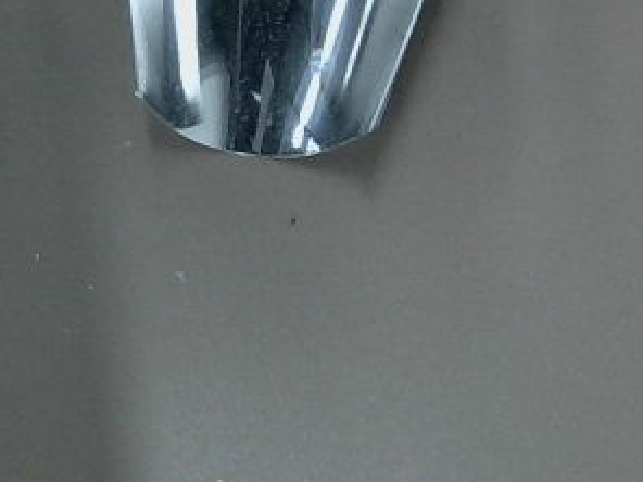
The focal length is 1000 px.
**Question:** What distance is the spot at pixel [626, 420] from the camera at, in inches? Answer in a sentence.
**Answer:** The depth of the spot at pixel [626, 420] is 12.5 in.

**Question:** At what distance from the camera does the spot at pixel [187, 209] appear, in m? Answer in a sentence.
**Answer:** Measured from the camera, the spot at pixel [187, 209] is 0.301 m away.

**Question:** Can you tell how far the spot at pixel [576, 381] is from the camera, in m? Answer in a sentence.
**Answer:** In camera coordinates, the spot at pixel [576, 381] has a depth of 0.316 m.

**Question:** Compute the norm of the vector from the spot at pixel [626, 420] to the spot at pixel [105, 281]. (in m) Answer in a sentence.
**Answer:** In the real scene, the spot at pixel [626, 420] and the spot at pixel [105, 281] are separated by 0.162 m, point to point.

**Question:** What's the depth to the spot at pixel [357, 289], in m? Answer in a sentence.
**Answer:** The spot at pixel [357, 289] has a depth from the camera of 0.308 m.

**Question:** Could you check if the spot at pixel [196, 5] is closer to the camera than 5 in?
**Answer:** no

